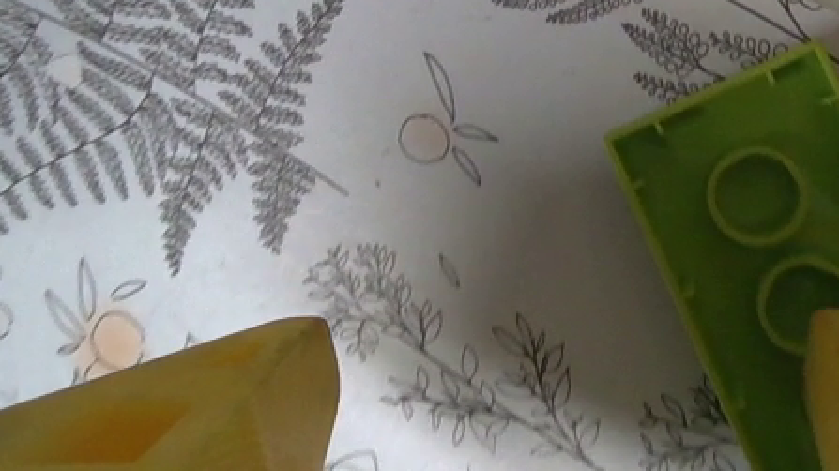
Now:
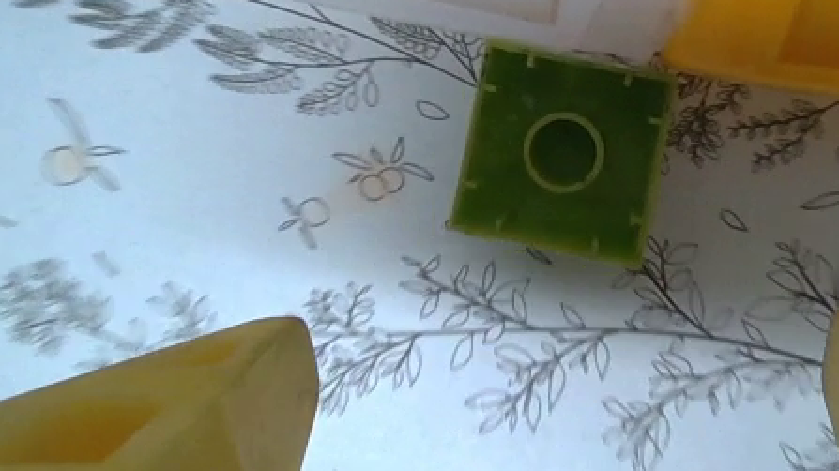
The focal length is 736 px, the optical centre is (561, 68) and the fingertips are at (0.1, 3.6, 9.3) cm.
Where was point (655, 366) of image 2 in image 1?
out of view
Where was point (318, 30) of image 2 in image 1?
[787, 49]
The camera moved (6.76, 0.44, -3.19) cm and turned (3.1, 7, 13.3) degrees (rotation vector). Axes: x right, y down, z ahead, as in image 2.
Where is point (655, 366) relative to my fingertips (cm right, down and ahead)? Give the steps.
In image 1: out of view, so can't triangulate
Depth by eye ≈ 13.8 cm
Right of the camera = (x − centre x) × depth ÷ focal length = (655 − 561) × 13.8 ÷ 736 = 1.8 cm
Down from the camera = (y − centre y) × depth ÷ focal length = (366 − 68) × 13.8 ÷ 736 = 5.6 cm
From the fingertips = (right, down, depth) − fingertips = (1.8, 5.6, 13.8) − (0.1, 3.6, 9.3) = (1.7, 2.0, 4.5) cm
If I closed now, would that point be between the fingertips? no
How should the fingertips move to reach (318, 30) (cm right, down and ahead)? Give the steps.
In image 1: (787, 49)
Lens distortion: small
With the camera's turn undone = (787, 49) rotated by (-3.1, -7, -13.3) degrees = (687, 49)
Parallax in x = 687 − 318 = 369 px
Pixels from centre = 687 − 561 = 126 px
Depth = (focal length × move right − pixels from centre × move ahead) ÷ parallax = (736 × 6.76 − 126 × (-3.19)) ÷ 369 = (4975.36 − (-401.94)) ÷ 369 = 5377.3 ÷ 369 = 14.6 cm
Right of the camera = (x − centre x) × depth ÷ focal length = (318 − 561) × 14.6 ÷ 736 = -4.8 cm
Down from the camera = (y − centre y) × depth ÷ focal length = (30 − 68) × 14.6 ÷ 736 = -0.8 cm
From the fingertips = (right, down, depth) − fingertips = (-4.8, -0.8, 14.6) − (0.1, 3.6, 9.3) = (-4.9, -4.4, 5.3) cm
If I closed now, would that point be between the fingertips? no
